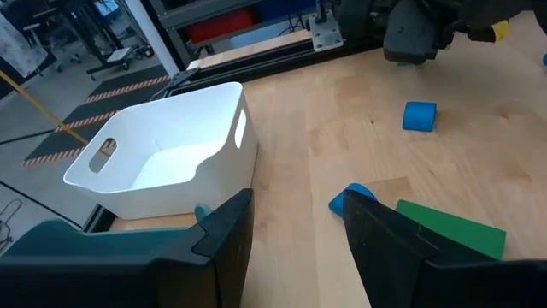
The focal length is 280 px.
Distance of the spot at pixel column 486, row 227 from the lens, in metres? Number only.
0.201
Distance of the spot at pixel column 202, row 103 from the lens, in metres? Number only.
0.362
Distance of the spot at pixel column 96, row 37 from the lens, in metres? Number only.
4.132
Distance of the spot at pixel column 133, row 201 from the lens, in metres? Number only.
0.300
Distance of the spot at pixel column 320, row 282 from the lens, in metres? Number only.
0.222
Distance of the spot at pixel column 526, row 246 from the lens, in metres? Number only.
0.197
